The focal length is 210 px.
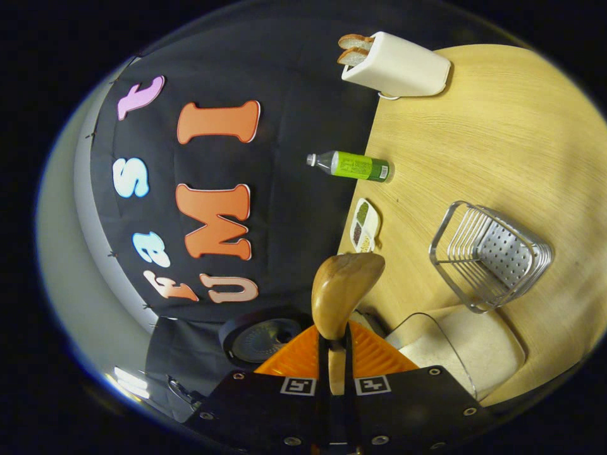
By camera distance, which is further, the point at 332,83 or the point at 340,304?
the point at 332,83

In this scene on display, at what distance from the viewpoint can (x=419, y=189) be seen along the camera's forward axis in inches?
13.36

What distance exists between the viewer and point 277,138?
1.949 ft

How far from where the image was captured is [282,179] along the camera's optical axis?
679mm

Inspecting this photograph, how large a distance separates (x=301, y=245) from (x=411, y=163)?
0.582 metres

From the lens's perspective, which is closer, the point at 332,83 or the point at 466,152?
the point at 466,152

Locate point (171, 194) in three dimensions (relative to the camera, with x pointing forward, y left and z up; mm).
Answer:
(663, 524, 147)

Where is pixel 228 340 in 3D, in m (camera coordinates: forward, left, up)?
(0.335, 0.165, -0.259)

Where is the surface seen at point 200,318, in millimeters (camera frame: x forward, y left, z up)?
(982, 636, -596)

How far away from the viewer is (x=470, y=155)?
20.3 cm

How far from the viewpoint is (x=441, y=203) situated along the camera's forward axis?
0.278 metres

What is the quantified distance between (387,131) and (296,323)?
59.6 cm

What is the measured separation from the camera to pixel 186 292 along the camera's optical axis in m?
0.897

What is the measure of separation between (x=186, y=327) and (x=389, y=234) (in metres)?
1.328

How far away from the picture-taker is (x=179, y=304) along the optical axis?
91.6cm

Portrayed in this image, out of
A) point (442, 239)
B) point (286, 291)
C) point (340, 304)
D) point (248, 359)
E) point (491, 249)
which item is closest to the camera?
point (340, 304)

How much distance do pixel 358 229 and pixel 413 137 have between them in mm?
353

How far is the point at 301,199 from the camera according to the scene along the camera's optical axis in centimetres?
72.7

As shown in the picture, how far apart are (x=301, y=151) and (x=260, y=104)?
23.6cm

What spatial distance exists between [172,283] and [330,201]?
918 mm

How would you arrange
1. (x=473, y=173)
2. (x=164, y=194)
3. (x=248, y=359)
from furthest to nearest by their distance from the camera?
(x=164, y=194), (x=248, y=359), (x=473, y=173)

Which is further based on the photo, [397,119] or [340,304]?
[397,119]

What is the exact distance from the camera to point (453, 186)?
0.815 feet
